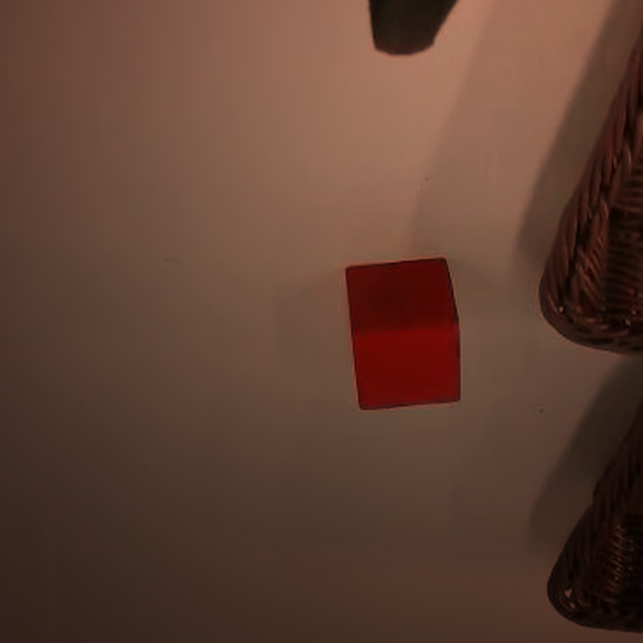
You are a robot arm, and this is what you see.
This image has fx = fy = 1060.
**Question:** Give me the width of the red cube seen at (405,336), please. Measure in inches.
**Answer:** 1.8

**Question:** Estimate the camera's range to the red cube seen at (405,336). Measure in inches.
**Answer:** 18.2

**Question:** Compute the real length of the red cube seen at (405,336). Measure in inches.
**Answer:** 2.6

